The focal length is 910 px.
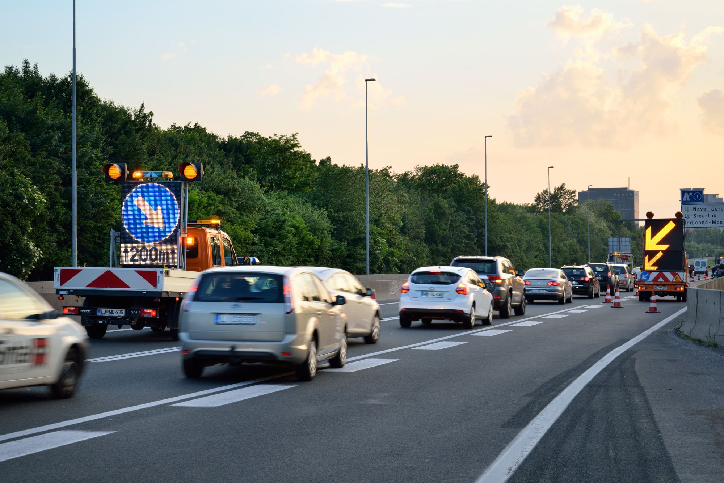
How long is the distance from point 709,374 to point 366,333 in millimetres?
6417

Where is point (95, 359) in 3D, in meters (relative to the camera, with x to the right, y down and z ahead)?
(-4.04, 1.78, 13.82)

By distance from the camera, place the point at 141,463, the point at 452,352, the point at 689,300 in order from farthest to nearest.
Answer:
the point at 689,300, the point at 452,352, the point at 141,463

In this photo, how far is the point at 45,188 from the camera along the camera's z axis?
41750 mm

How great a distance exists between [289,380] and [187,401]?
2268mm

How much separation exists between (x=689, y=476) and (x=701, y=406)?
350 cm

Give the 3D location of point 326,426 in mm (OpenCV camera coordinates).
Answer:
(-315, 1647, 8141)

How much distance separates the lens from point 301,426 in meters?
8.11

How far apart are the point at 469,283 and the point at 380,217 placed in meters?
52.8

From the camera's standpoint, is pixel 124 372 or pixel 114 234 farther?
pixel 114 234

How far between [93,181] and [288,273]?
36.1 meters

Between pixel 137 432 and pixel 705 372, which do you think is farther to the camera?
pixel 705 372

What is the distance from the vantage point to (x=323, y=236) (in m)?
64.7

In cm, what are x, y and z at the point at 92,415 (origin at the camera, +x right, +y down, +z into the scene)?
(-252, 163, 855)

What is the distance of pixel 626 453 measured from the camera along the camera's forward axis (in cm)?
693

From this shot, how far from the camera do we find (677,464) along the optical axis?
257 inches

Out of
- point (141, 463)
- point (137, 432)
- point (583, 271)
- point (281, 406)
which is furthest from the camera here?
point (583, 271)

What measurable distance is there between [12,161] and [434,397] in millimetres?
31456

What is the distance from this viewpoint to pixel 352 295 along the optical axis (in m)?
16.4

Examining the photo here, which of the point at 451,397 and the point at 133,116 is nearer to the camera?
the point at 451,397

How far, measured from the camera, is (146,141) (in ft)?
196

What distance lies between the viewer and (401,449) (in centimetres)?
711

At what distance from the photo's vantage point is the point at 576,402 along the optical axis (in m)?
9.66
